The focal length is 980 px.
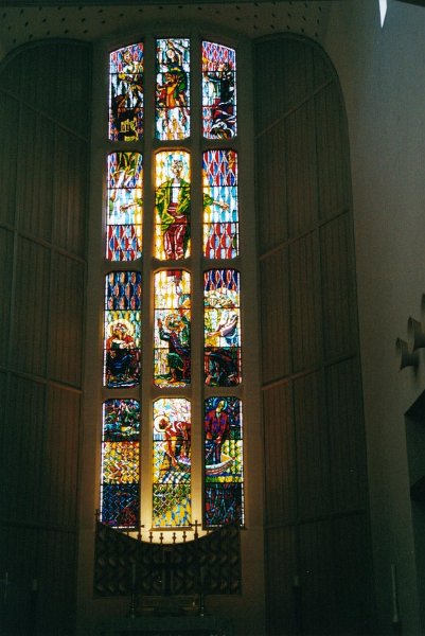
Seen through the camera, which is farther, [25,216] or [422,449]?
[25,216]

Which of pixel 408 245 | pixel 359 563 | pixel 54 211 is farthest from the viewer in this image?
pixel 54 211

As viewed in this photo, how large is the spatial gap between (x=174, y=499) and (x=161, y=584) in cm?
132

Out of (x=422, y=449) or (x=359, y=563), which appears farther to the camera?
(x=359, y=563)

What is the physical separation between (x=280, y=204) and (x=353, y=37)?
2.81m

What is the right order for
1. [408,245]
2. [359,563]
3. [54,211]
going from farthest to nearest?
[54,211]
[359,563]
[408,245]

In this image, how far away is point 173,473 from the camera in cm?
1448

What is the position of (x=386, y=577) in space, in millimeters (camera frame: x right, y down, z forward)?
(2099, 3129, 11805)

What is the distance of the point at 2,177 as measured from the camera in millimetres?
14133

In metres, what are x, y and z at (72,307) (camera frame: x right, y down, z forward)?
(-2.12, -0.15, 14.83)

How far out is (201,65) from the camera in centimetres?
1642

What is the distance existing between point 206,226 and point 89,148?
7.47ft

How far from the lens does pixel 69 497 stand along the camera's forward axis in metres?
13.9

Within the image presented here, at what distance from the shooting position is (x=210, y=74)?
16391 mm

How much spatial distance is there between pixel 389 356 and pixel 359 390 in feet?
5.43

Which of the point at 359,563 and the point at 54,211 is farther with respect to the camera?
the point at 54,211

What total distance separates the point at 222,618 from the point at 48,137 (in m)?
7.57

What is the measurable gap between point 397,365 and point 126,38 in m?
8.40

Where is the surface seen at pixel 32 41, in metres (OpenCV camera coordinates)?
(-2.81, -4.31, 15.27)

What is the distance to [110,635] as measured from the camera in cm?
1302

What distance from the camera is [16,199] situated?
46.6 ft

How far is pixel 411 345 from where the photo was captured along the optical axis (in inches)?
373

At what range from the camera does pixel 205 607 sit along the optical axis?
13297mm
